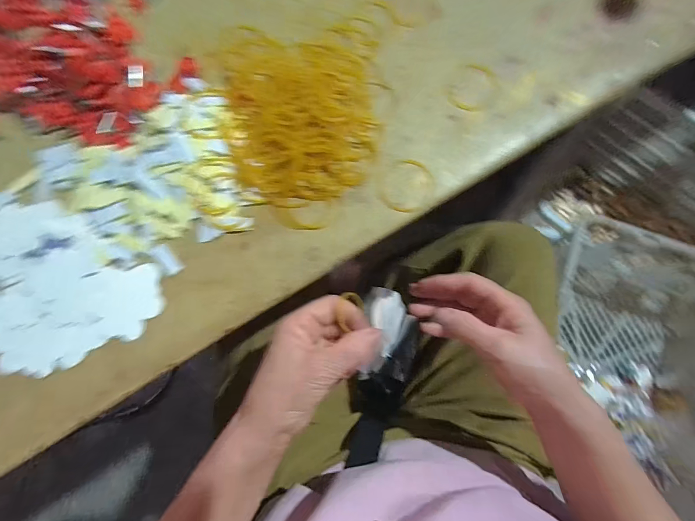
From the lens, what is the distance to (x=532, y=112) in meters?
0.314

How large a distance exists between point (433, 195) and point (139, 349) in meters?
0.280

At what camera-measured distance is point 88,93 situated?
0.970 ft

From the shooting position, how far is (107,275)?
281 mm

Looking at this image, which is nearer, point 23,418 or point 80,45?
point 23,418

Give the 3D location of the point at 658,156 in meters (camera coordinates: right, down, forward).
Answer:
(0.768, -0.256, 0.835)

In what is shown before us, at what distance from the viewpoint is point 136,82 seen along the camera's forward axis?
11.92 inches

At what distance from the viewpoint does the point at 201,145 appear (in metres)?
0.293

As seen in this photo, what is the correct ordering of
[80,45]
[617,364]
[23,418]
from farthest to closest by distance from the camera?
[617,364] → [80,45] → [23,418]

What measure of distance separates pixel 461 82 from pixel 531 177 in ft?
2.937

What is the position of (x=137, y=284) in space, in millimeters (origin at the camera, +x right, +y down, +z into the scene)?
(-176, 20, 282)

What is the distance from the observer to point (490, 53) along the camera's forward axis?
1.043ft

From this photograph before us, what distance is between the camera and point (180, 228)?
0.289m

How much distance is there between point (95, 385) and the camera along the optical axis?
0.884ft

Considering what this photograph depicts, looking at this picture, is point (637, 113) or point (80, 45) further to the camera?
point (637, 113)

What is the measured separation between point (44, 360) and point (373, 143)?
32.5 centimetres

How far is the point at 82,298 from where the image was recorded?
0.277m

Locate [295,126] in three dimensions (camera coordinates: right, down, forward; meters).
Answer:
(-0.044, -0.115, 0.290)

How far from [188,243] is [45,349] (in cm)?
13.7

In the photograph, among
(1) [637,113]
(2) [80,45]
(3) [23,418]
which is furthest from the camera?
(1) [637,113]

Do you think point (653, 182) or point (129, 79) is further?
point (653, 182)

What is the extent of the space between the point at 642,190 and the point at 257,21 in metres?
1.076

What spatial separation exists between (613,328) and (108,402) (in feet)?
2.809
